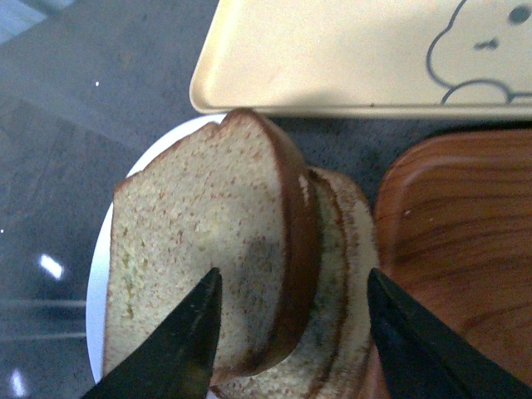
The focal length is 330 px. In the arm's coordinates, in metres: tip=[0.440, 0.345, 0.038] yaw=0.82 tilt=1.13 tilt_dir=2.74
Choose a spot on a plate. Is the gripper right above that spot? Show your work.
Plate: at (98, 278)
Spot straight below the gripper: (328, 293)
Offset right in the picture ≈ -0.206 m
Offset up in the picture ≈ 0.040 m
Picture right, in the arm's axes = (cos(yaw), sin(yaw)) = (cos(0.82), sin(0.82)) = (0.682, 0.731)
Picture up, in the arm's axes = (-sin(yaw), cos(yaw)) = (-0.731, 0.682)
Move = offset right · picture right + offset up · picture up = -0.206 · (0.682, 0.731) + 0.040 · (-0.731, 0.682) = (-0.170, -0.123) m
Goal = tip + move = (0.440, 0.345) + (-0.170, -0.123) = (0.270, 0.222) m
Length of the move = √((-0.170)² + (-0.123)²) = 0.210 m
Lined up (within 0.02 m)? 0.210 ≥ 0.02, so no
